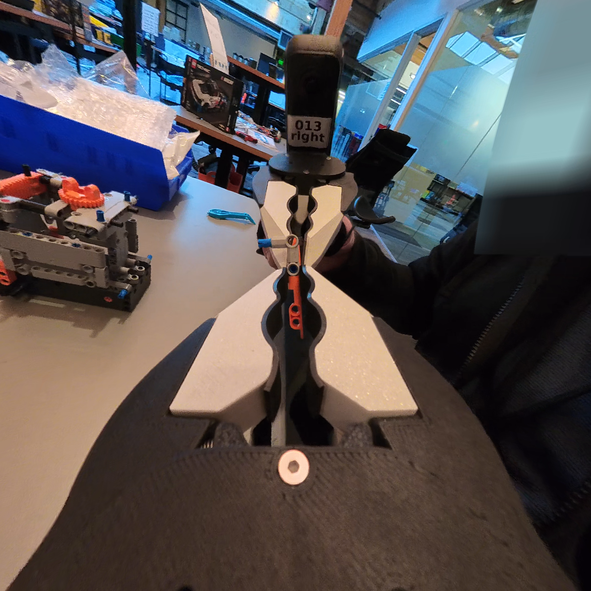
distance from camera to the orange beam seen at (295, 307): 146 millimeters
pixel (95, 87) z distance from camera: 371 millimeters
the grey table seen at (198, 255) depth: 376 millimeters
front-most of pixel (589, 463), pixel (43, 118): Pixel (589, 463)
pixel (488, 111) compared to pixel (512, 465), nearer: Pixel (512, 465)
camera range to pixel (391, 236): 3553 millimeters
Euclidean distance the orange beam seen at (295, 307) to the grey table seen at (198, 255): 281 millimeters
